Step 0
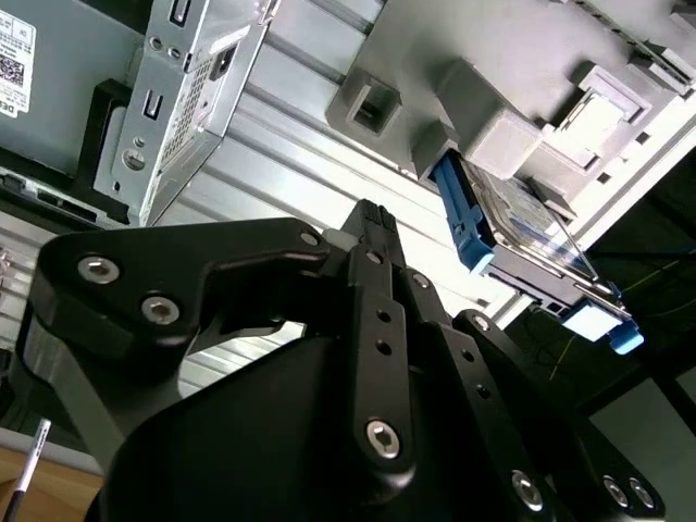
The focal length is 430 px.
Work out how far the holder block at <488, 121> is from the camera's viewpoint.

Roughly 19.4 centimetres

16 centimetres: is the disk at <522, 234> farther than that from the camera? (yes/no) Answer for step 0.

Yes

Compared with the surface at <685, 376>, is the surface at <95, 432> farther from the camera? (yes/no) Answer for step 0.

No

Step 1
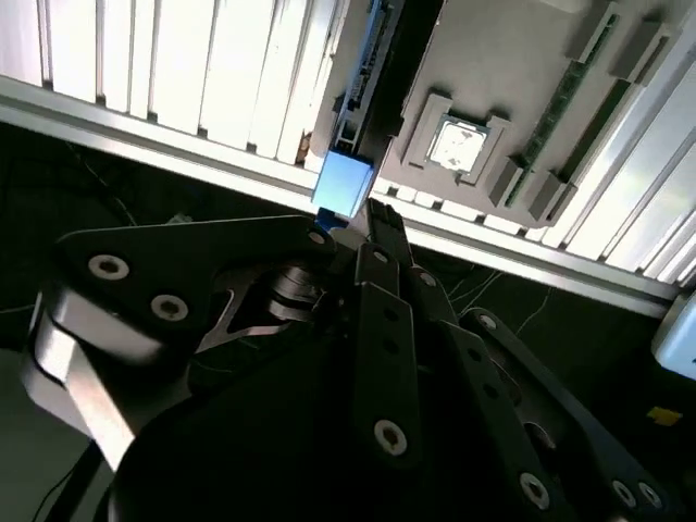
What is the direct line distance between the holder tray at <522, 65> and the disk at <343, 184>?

Roughly 19.2 centimetres

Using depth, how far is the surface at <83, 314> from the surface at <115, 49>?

Roughly 31.3 centimetres

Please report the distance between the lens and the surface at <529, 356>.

Roughly 11.4 centimetres

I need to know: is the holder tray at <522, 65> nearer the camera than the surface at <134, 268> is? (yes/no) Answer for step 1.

No

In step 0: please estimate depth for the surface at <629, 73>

Roughly 30.2 centimetres

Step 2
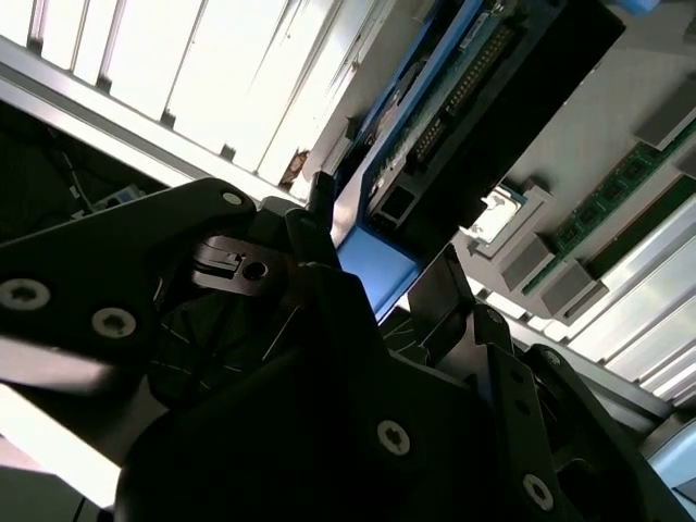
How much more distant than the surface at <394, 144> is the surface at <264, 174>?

Roughly 14.6 centimetres

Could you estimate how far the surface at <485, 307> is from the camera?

Roughly 12.6 centimetres

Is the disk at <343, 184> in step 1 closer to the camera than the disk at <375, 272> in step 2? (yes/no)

No

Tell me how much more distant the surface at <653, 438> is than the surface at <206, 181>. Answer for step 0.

Roughly 108.4 centimetres

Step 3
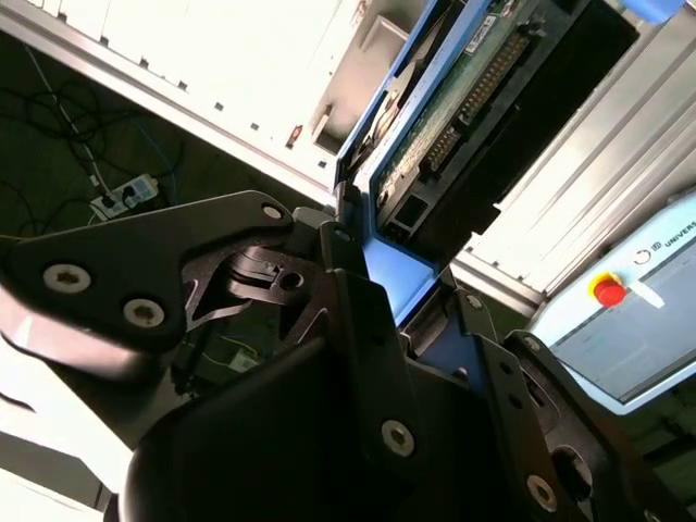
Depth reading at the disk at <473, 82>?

Roughly 11.3 centimetres

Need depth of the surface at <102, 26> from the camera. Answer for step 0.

Roughly 16.4 centimetres

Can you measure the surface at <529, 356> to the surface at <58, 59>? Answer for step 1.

Roughly 36.8 centimetres

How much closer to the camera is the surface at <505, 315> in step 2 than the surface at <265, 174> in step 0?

4.9 centimetres

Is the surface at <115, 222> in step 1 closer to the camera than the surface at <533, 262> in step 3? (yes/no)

No

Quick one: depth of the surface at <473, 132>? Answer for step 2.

Roughly 9.7 centimetres

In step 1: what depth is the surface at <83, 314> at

Roughly 6.8 centimetres

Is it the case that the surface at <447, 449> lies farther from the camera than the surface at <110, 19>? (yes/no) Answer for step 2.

No

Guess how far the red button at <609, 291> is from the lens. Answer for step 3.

Roughly 46.7 centimetres

